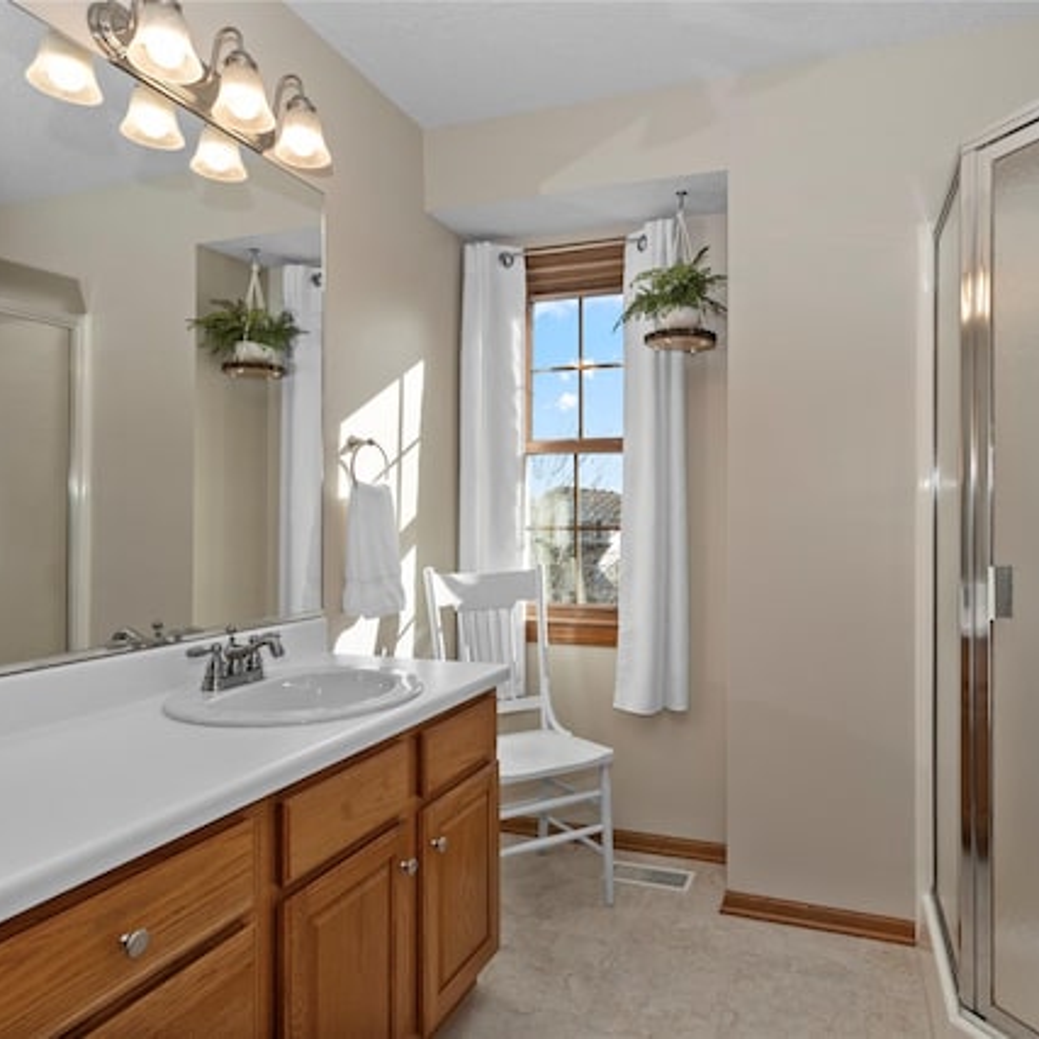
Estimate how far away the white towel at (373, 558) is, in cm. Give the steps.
Endpoints: (374, 483), (373, 618)
True size ≈ 40.0 cm
Apparent size = sqrt((374 - 373)^2 + (618 - 483)^2) = 135 px
Focal length ≈ 720 px
Distance from the camera = focal length * true size / apparent size = 720 * 40.0 / 135 = 213.3 cm
